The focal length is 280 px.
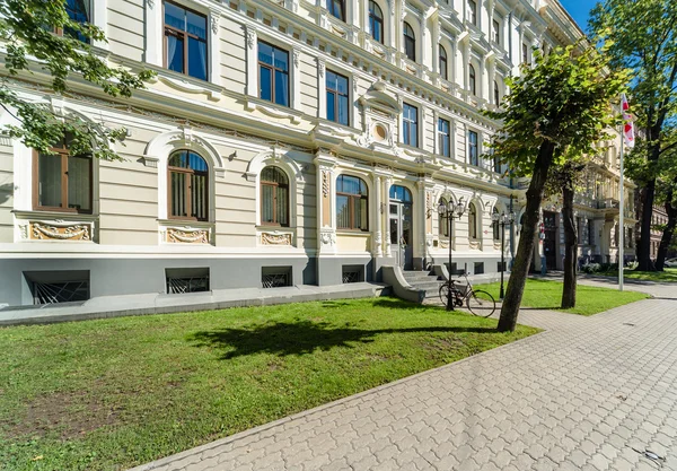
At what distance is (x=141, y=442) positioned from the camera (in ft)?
9.03

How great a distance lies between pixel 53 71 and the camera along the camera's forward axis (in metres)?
5.27

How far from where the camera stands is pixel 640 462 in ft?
9.09

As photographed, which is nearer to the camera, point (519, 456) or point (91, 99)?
point (519, 456)

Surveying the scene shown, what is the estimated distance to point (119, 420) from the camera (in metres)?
3.07

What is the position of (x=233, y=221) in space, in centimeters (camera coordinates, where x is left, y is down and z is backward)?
(362, -46, -956)

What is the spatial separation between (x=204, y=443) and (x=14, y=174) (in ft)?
27.6

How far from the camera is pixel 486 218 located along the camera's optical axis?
57.8 ft

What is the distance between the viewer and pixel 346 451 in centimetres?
279

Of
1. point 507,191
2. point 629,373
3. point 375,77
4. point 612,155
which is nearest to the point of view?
point 629,373

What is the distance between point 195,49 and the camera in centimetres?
924

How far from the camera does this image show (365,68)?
41.3 feet

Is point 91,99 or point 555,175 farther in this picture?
point 555,175

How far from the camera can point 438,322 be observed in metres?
7.35

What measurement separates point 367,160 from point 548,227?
18.5 metres

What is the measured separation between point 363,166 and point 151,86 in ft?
26.1

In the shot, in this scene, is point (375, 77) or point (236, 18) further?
point (375, 77)

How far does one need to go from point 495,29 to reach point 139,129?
2285 centimetres

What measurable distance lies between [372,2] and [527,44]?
15225mm

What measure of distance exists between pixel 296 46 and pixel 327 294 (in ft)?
31.0

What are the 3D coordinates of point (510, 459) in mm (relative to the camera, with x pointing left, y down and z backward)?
(-1695, 2201, -2748)

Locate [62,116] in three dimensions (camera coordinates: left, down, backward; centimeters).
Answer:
(675, -290, -683)

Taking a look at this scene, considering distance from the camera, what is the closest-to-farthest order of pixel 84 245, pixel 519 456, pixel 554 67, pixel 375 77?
pixel 519 456 < pixel 554 67 < pixel 84 245 < pixel 375 77
